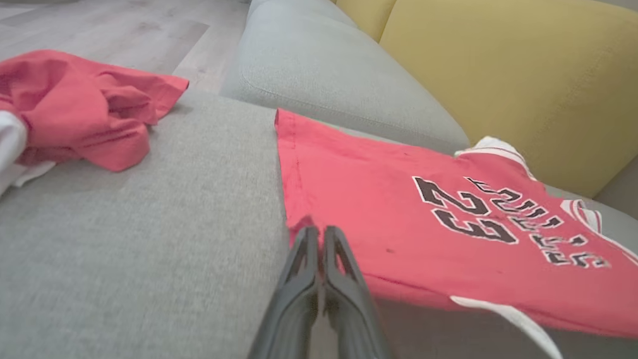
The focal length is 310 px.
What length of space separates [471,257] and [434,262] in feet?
0.132

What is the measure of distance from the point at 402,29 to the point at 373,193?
1.262 metres

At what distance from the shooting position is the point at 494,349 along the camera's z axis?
192 mm

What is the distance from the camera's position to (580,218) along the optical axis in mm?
342

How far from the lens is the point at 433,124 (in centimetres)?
68.4

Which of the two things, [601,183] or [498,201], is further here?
[601,183]

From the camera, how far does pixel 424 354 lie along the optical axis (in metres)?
0.175

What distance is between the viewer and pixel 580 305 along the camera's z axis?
0.647 feet

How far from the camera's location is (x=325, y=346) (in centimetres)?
15.9

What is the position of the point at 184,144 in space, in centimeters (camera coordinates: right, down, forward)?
(-11.9, -3.1, 27.5)

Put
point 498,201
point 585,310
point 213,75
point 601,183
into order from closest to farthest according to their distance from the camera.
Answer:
point 585,310
point 498,201
point 601,183
point 213,75

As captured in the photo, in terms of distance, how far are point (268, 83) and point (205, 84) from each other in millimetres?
879

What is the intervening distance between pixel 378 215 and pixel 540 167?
0.599 metres

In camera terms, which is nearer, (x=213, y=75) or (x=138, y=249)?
(x=138, y=249)

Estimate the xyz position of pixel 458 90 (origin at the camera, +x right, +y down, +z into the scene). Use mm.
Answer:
(387, -246, 878)

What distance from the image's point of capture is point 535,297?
19.3 centimetres

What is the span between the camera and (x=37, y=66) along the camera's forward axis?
0.716 feet

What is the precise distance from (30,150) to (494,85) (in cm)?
85.1

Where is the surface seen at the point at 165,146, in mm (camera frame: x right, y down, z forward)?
(-130, -28, 264)

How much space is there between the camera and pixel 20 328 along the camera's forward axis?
0.420ft

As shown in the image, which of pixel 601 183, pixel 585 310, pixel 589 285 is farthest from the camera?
pixel 601 183

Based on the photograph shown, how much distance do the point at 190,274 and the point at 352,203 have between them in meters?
0.134

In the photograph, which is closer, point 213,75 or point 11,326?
point 11,326
